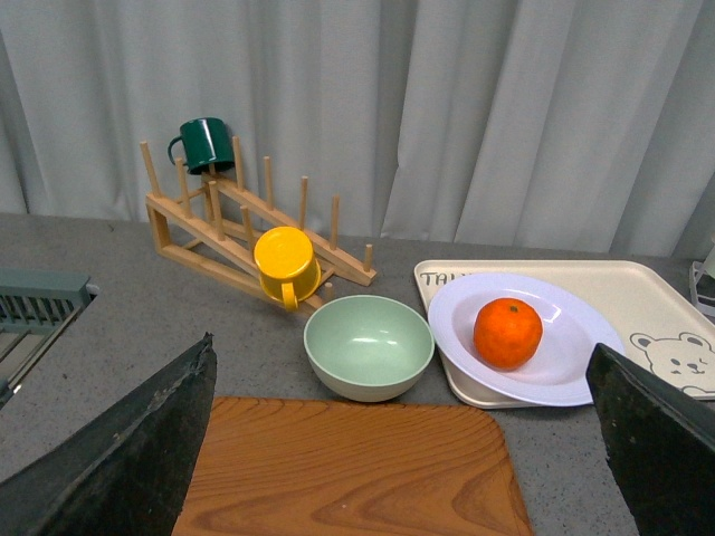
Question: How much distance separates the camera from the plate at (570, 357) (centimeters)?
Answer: roughly 52.8 cm

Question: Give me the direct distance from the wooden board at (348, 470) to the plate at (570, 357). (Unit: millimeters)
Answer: roughly 308 mm

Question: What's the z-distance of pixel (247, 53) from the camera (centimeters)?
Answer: roughly 61.3 cm

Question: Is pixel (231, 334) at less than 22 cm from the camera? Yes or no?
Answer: no

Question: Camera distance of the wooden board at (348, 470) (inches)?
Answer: roughly 15.0 in

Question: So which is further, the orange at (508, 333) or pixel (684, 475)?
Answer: the orange at (508, 333)

